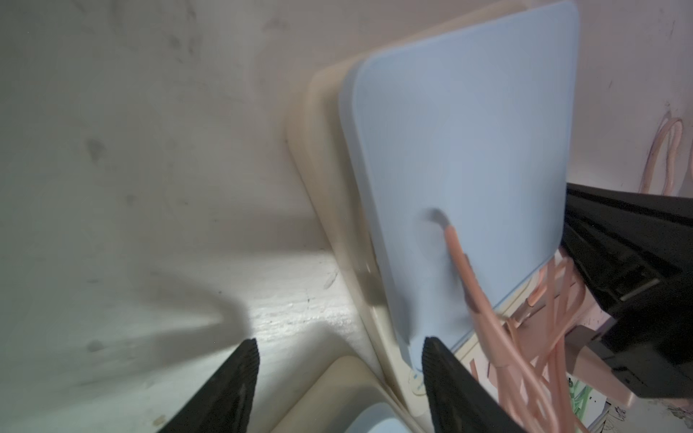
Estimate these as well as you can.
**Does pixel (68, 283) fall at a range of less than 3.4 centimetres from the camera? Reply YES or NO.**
NO

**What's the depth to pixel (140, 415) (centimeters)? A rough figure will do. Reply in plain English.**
That's 9 centimetres.

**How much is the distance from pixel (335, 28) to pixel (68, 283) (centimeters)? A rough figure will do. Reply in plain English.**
12 centimetres or so.

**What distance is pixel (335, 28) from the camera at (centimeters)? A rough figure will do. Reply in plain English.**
Estimated at 9 centimetres.

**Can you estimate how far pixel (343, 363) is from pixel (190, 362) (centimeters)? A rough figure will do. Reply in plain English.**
7 centimetres or so.

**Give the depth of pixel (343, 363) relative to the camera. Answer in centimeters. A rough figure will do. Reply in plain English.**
Looks like 12 centimetres.

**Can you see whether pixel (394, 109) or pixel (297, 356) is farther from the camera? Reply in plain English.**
I think pixel (297, 356).

